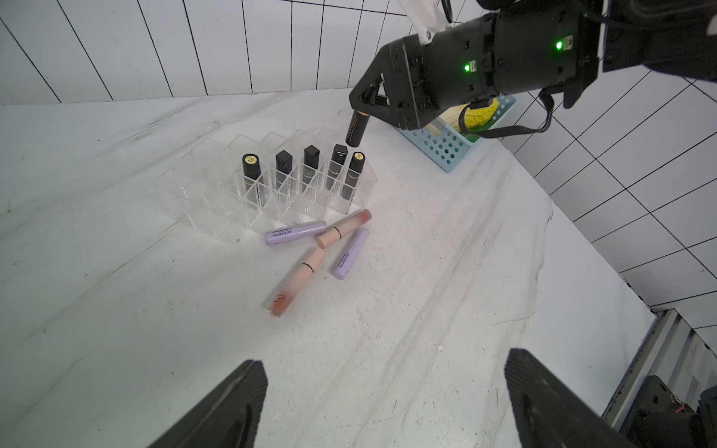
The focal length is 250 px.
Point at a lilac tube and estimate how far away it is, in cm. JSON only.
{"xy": [340, 271], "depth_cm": 32.7}
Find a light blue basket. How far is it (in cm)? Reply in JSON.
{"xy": [446, 148], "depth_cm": 47.9}
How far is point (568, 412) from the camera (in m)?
0.065
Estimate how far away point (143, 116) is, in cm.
37.0
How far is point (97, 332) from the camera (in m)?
0.239
